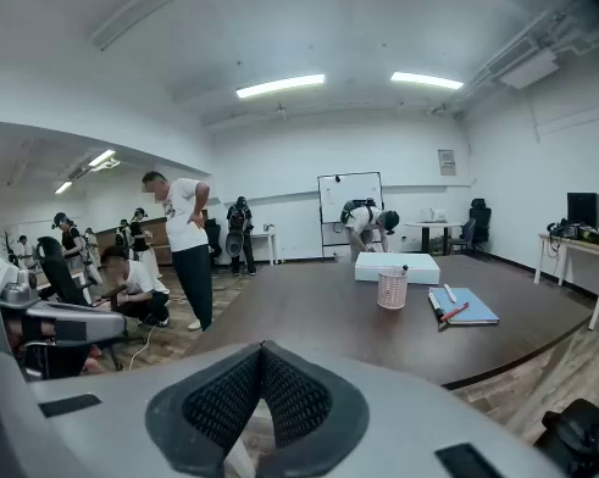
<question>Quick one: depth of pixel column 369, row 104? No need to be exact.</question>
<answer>approximately 322 cm</answer>
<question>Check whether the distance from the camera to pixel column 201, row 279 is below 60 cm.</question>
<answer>no</answer>
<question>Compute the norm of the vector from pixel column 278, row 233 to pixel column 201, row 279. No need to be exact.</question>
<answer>approximately 256 cm</answer>
